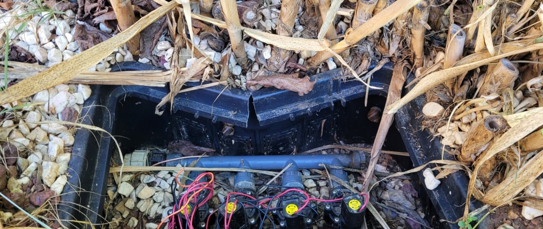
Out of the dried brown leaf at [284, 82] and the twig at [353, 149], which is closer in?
dried brown leaf
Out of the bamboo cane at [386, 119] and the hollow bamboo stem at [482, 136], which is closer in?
hollow bamboo stem
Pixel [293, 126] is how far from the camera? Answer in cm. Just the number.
94.8
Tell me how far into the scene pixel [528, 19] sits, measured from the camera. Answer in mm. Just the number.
750
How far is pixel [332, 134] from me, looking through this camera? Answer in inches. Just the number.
40.0
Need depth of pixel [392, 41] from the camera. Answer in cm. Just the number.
87.4
